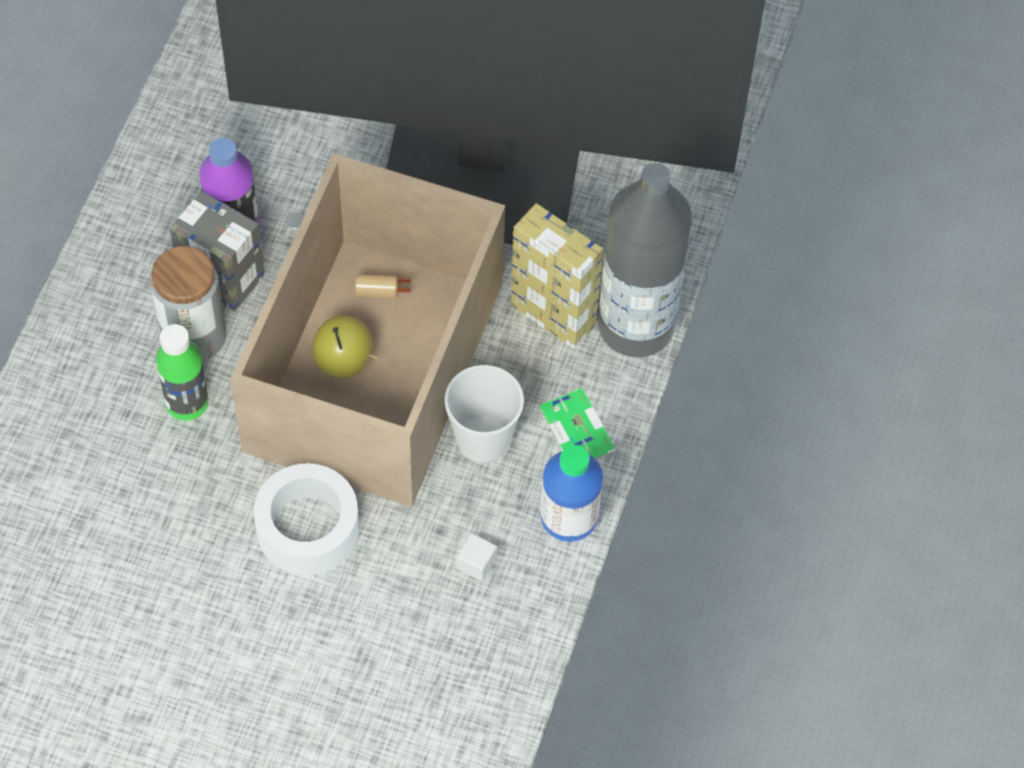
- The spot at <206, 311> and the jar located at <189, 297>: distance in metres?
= 0.04
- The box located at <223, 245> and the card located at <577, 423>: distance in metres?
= 0.44
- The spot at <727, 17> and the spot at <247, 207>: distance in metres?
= 0.61
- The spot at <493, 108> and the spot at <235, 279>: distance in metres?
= 0.35
